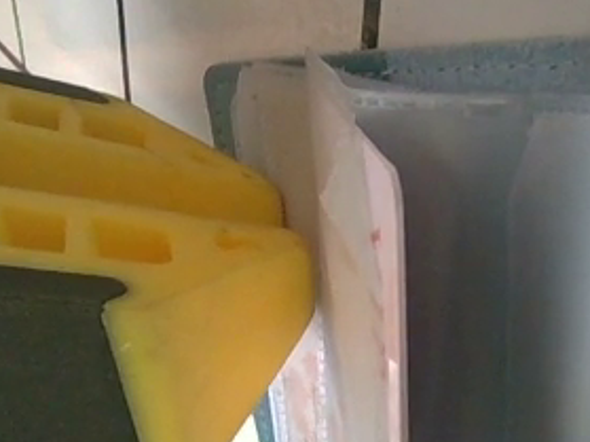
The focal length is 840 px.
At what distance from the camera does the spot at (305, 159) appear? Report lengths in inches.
Approximately 5.2 in
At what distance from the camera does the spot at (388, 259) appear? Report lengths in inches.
Approximately 3.5 in
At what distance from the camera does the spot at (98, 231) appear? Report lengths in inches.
Approximately 4.4 in
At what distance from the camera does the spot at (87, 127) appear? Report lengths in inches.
Approximately 5.5 in
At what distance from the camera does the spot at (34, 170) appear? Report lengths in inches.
Approximately 5.0 in
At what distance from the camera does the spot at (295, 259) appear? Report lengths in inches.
Approximately 4.7 in
